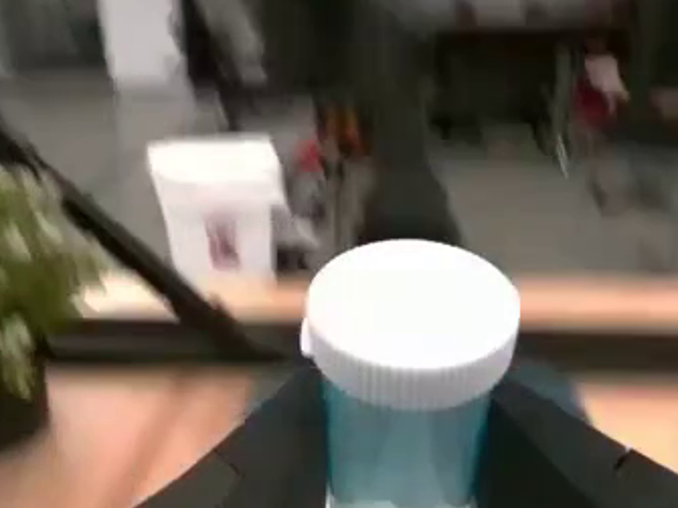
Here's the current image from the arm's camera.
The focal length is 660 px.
[INFO] the white cap near <411, 322> z distance from camera: 0.07 meters
[INFO] the point at <666, 415> depth from viewpoint: 0.50 meters
[INFO] distance camera to the point at <75, 397>: 0.54 meters
[INFO] the point at <63, 71> camera depth: 5.14 meters
[INFO] distance camera to the point at <81, 90>: 5.30 meters
[INFO] the point at <63, 71> to the white cap near <411, 322> dist: 5.69 meters
[INFO] depth reading for the point at <415, 436>: 0.08 meters
